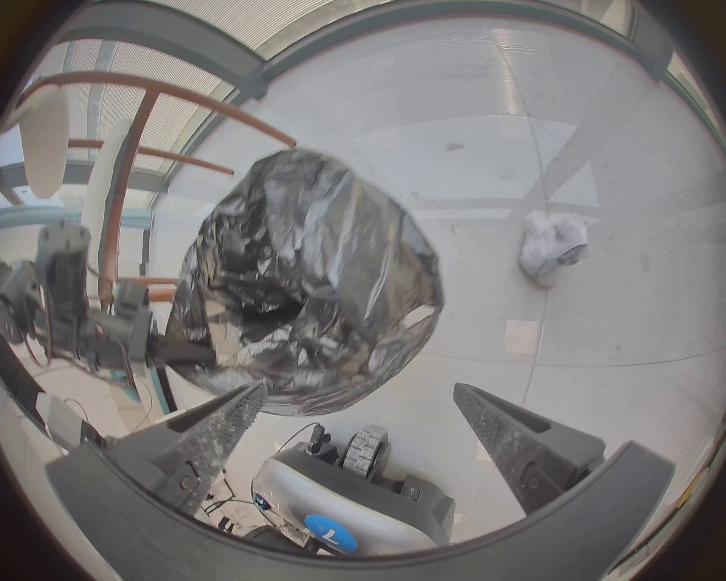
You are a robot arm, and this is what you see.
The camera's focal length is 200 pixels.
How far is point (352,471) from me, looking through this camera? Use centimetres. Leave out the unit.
28.6
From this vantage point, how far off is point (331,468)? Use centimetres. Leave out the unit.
27.7
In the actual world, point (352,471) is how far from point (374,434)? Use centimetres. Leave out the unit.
9.4
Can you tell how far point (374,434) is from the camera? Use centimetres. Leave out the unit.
36.3
